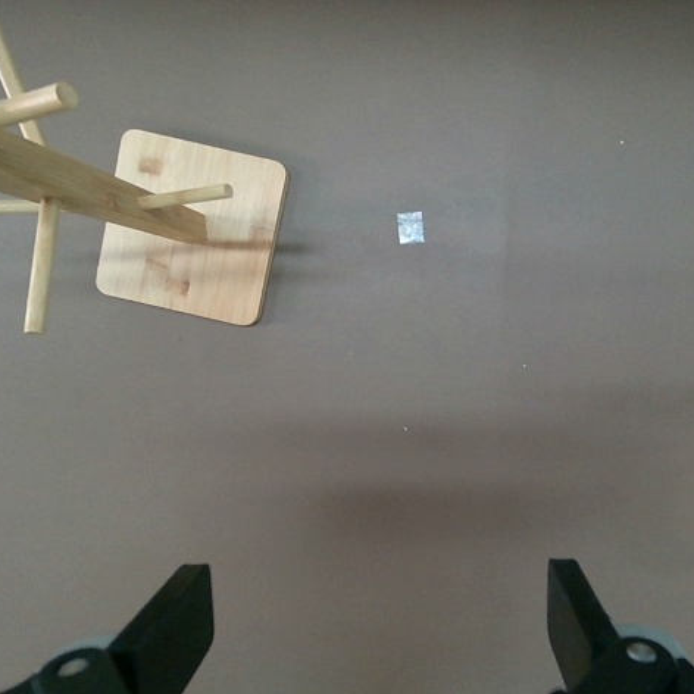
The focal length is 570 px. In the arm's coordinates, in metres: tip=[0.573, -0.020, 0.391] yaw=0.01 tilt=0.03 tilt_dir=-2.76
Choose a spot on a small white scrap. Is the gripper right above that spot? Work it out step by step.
Small white scrap: at (409, 221)
Where the gripper would land: (420, 382)
Gap right in the picture ~ -0.007 m
Gap up in the picture ~ 0.156 m
Picture right, in the arm's axes = (cos(yaw), sin(yaw)) = (cos(0.01), sin(0.01)) = (1.000, 0.010)
Picture up, in the arm's axes = (-sin(yaw), cos(yaw)) = (-0.010, 1.000)
Move = gap right * picture right + gap up * picture up = -0.007 * (1.000, 0.010) + 0.156 * (-0.010, 1.000) = (-0.009, 0.156) m
Target = tip + move = (0.573, -0.020) + (-0.009, 0.156) = (0.564, 0.136) m
Distance to move = sqrt((-0.009)**2 + 0.156**2) = 0.156 m
Lined up (within 0.02 m)? 0.156 >= 0.02, so no
